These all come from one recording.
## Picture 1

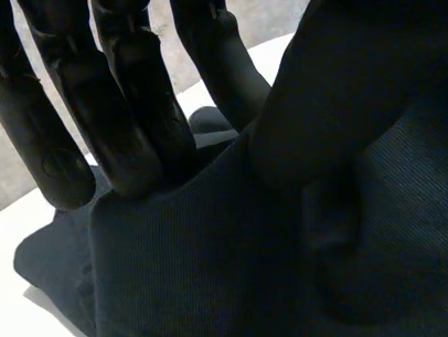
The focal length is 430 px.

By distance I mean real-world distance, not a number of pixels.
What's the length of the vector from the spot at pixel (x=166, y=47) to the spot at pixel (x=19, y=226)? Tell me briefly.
That's roughly 16.7in.
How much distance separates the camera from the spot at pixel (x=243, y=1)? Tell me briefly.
35.5in or so.
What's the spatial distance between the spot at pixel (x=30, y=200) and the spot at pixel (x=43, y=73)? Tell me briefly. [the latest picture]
They're about 7.0in apart.
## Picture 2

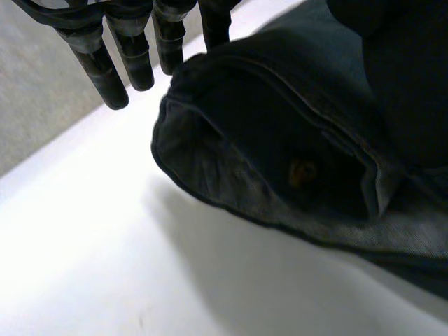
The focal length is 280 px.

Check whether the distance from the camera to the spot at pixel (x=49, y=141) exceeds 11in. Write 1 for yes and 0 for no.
1
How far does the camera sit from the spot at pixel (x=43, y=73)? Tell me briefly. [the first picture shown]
The depth is 22.3in.
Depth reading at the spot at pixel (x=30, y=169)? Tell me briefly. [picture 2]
Estimated at 18.4in.
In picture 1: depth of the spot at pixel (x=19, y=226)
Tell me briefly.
About 16.6in from the camera.
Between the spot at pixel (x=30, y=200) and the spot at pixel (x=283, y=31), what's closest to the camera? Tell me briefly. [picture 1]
The spot at pixel (x=30, y=200) is closer to the camera.
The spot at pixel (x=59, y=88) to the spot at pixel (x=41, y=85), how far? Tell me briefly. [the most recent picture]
Straight line: 1.1in.
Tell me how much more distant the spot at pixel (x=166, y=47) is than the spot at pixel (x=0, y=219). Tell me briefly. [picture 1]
Something like 10.2in.
